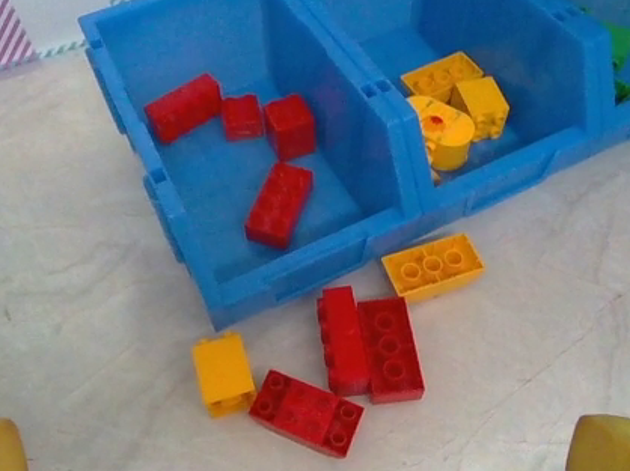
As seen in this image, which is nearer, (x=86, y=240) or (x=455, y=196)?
(x=455, y=196)

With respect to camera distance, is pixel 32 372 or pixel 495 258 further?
pixel 495 258

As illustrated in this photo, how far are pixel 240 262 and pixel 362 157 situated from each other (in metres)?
0.117

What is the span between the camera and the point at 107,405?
1.254 feet

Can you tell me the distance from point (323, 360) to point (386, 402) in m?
0.050

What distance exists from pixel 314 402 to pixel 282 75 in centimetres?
27.9

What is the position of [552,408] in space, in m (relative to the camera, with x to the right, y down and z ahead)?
(0.148, 0.108, 0.377)

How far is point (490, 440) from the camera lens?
1.204 ft

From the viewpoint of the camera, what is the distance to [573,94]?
0.423 metres

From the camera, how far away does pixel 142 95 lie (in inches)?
19.01

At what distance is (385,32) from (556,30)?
7.35 inches

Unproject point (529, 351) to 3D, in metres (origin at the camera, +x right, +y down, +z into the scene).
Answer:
(0.142, 0.077, 0.398)

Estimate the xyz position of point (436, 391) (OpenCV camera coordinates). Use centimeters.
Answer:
(7.8, 10.0, 38.4)

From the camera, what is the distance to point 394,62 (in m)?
0.547

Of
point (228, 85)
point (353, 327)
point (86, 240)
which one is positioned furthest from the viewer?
point (228, 85)

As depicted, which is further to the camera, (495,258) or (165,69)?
(165,69)

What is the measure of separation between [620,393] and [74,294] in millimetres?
376

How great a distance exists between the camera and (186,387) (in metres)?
0.388

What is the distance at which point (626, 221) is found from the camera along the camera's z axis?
0.452m

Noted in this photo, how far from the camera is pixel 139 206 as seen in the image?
47.0 cm

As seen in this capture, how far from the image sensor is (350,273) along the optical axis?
1.412ft

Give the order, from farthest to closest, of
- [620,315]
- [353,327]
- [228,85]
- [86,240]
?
[228,85], [86,240], [620,315], [353,327]

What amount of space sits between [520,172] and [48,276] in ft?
1.153
